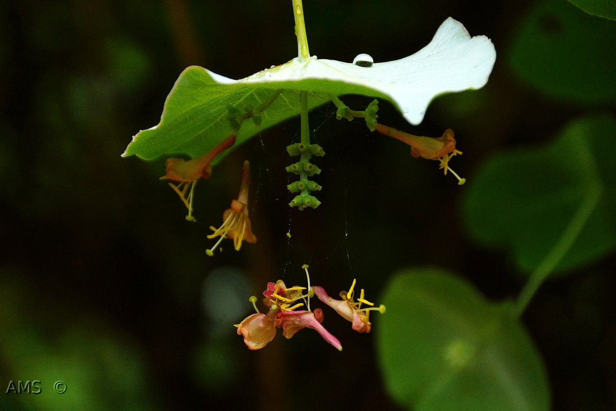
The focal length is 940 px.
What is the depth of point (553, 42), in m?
0.271
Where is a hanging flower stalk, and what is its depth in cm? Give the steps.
Pixel: (235, 217)
Edge pixels: (213, 254), (247, 162)
Size in the image = √((247 − 213)² + (254 − 162)²) = 98 px
Actual size ≈ 1.9 cm
Distance from the camera = focal length × actual size / size in the image = 940 × 1.9 / 98 = 18.2 cm
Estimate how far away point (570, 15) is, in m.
0.260
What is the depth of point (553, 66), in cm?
27.5
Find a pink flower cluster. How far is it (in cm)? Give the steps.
Pixel: (301, 318)
Edge pixels: (236, 325), (384, 305)
Size in the image = √((384 − 236)² + (325 − 305)²) = 149 px
Actual size ≈ 2.8 cm
Distance from the camera = focal length × actual size / size in the image = 940 × 2.8 / 149 = 17.7 cm
